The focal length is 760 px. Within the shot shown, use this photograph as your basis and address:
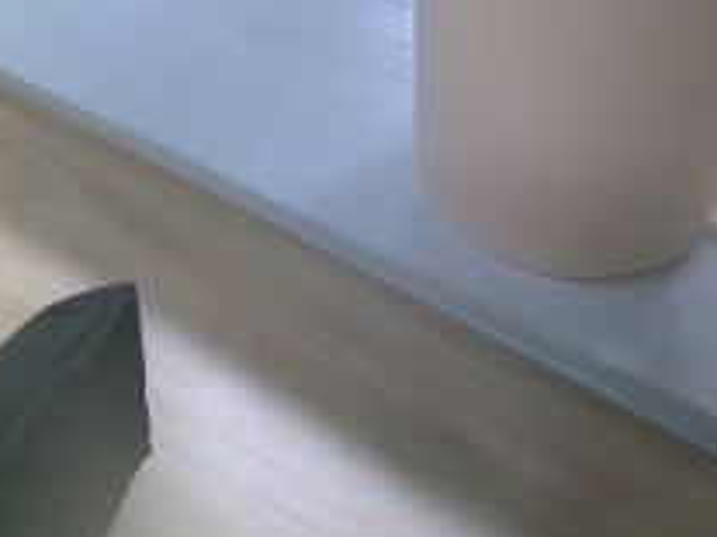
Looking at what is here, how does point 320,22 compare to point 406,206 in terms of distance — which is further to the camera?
point 320,22

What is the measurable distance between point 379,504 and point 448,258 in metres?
0.064

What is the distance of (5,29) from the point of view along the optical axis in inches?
11.35

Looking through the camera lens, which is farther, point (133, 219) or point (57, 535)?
point (133, 219)

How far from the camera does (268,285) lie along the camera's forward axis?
21.7cm

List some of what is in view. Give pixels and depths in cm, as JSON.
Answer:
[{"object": "cream mug", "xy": [607, 53], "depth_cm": 13.4}]

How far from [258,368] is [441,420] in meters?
0.051

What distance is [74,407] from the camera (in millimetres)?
79

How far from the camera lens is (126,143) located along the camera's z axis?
25.0 centimetres

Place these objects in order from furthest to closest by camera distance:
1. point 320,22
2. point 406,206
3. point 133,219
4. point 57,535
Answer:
point 320,22
point 133,219
point 406,206
point 57,535

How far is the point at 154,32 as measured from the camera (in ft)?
0.906

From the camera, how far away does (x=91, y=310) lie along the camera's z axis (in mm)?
91

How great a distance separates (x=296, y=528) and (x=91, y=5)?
220 millimetres

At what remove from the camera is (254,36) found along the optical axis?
26.9 centimetres

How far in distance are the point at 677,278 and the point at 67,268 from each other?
0.173 m

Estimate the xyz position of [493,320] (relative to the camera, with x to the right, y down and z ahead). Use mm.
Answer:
(34, 13, 189)

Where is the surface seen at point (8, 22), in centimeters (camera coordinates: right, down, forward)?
(-13.4, -9.4, 29.1)

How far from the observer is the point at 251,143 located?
233mm
